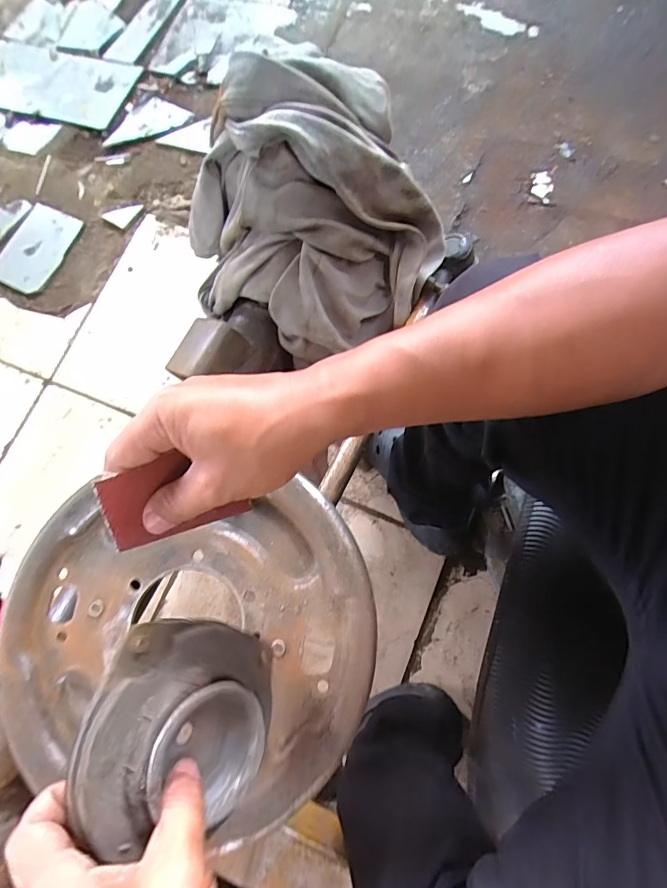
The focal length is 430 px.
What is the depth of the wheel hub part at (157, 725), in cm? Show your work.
Edge pixels: (137, 625), (137, 860)
Real size: about 14.7 cm
Apparent size = 860 - 625 = 235 px
Distance from the camera = focal length * real size / apparent size = 430 * 14.7 / 235 = 26.9 cm
